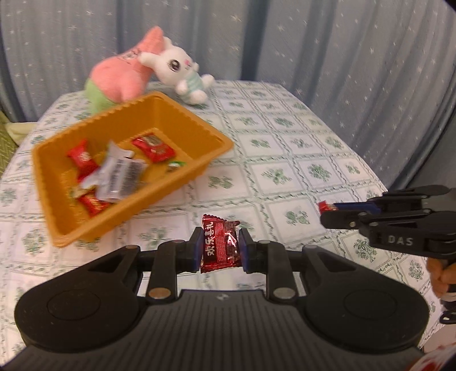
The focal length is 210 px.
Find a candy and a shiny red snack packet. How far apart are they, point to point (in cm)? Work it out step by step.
Candy: pixel (81, 157), depth ~ 28.7 cm
Shiny red snack packet: pixel (151, 144), depth ~ 32.8 cm
Gap in the image plane ~ 11.3 cm
Depth gap = 32.8 - 28.7 = 4.1 cm
Total distance = sqrt(gap in the image plane**2 + depth gap**2) = sqrt(11.3**2 + 4.1**2) = 12.0 cm
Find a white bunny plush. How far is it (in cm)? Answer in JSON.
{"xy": [174, 68], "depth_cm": 41.8}
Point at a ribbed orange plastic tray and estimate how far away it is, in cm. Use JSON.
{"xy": [197, 143], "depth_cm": 34.4}
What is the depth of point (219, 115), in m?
0.48
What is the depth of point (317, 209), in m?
0.32
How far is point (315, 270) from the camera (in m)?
0.07
